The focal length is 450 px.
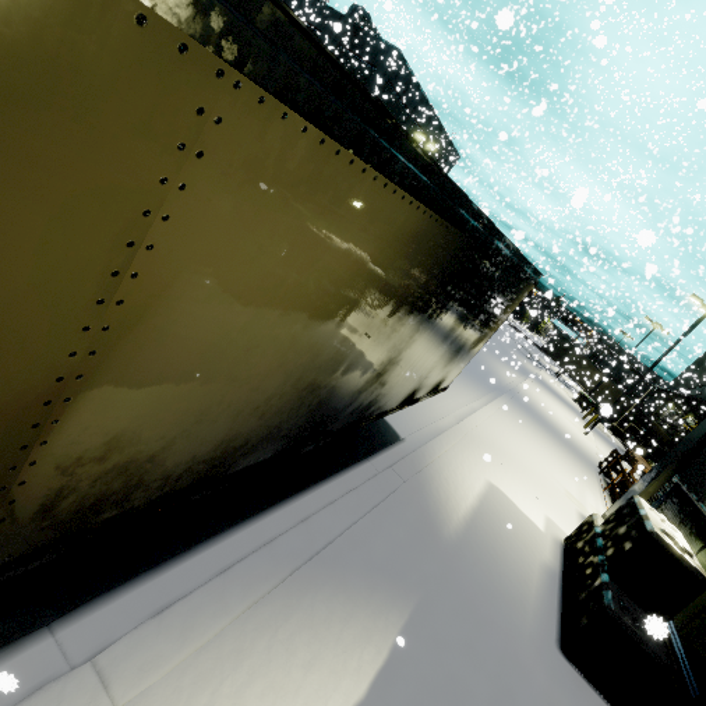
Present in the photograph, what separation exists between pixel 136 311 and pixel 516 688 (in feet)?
19.2

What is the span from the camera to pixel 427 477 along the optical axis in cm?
803

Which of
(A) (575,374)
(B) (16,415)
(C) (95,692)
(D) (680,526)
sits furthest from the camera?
(A) (575,374)

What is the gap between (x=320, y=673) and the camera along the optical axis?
12.6 feet

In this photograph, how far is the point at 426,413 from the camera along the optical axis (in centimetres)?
1171

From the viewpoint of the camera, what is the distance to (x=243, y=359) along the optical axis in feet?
8.18

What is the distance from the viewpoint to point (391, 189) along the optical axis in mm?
2307

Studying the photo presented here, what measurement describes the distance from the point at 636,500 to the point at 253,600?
733 cm

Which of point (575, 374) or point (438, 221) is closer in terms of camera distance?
point (438, 221)

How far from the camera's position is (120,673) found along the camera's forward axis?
2970 millimetres

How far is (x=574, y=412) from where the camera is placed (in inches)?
1287

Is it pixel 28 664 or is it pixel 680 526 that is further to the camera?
pixel 680 526

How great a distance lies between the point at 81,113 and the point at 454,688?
5.49m

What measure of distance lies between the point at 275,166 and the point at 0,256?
35.2 inches

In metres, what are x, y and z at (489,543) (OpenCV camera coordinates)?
(2.28, 3.13, 7.54)

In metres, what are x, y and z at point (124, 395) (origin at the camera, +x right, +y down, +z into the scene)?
(-0.99, 0.18, 2.01)

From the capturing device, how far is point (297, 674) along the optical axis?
3.70m

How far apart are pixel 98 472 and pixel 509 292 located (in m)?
5.85

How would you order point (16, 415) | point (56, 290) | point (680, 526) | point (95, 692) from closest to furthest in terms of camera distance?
point (56, 290) < point (16, 415) < point (95, 692) < point (680, 526)

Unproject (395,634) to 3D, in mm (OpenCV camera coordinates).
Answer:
(446, 2811, 4681)

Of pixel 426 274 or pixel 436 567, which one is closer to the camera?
pixel 426 274

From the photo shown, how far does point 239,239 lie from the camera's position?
1.80 meters

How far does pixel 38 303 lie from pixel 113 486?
1.42 metres
